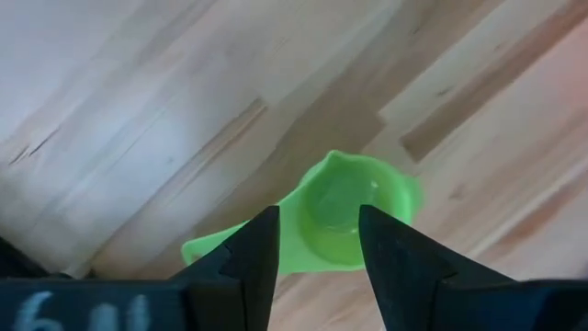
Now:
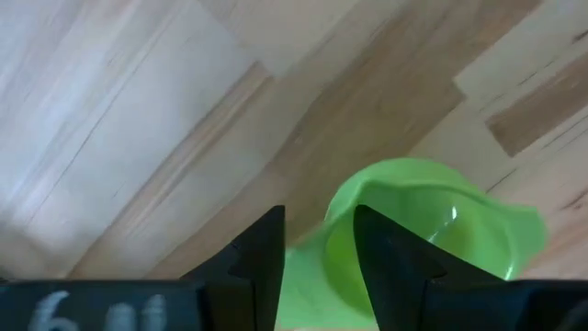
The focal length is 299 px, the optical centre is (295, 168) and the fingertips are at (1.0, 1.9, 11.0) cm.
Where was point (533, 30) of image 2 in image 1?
[418, 87]
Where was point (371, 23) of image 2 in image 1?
[330, 76]
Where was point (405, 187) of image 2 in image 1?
[351, 161]
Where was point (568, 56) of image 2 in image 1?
[436, 104]
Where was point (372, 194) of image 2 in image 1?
[332, 167]
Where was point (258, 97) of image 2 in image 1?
[257, 119]
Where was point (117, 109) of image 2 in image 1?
[156, 127]
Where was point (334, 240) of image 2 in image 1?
[306, 199]
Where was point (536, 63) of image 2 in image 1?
[422, 107]
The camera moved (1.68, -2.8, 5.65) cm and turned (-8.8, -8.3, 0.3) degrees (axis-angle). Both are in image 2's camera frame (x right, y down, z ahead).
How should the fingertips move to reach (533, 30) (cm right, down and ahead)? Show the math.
In image 1: (418, 87)
Lens distortion: small
With the camera's turn undone = (418, 87) rotated by (8.8, 8.3, -0.3) degrees = (481, 25)
Disparity in x = 481 − 533 = -52 px
Pixels from centre = 481 − 295 = 186 px
Depth = (focal length × move right − pixels from centre × move ahead) ÷ disparity = (299 × 1.68 − 186 × 5.65) ÷ (-52) = (502.32 − 1050.9) ÷ (-52) = -548.58 ÷ (-52) = 10.5 cm
Right of the camera ≈ 8.5 cm
Down from the camera ≈ -4.9 cm
Offset = (right, down, depth) − fingertips = (8.5, -4.9, 10.5) − (1.0, 1.9, 11.0) = (7.5, -6.8, -0.5) cm
Is that point where the fingertips would close? no
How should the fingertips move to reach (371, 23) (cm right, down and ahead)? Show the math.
In image 1: (330, 76)
Lens distortion: small
With the camera's turn undone = (330, 76) rotated by (8.8, 8.3, -0.3) degrees = (378, 19)
Disparity in x = 378 − 371 = 7 px, too small to triangulate
Depth by eye ≈ 10.4 cm
Right of the camera = (x − centre x) × depth ÷ focal length = (371 − 295) × 10.4 ÷ 299 = 2.6 cm
Down from the camera = (y − centre y) × depth ÷ focal length = (23 − 168) × 10.4 ÷ 299 = -5.0 cm
Offset = (right, down, depth) − fingertips = (2.6, -5.0, 10.4) − (1.0, 1.9, 11.0) = (1.6, -6.9, -0.6) cm
Is that point where the fingertips would close? no
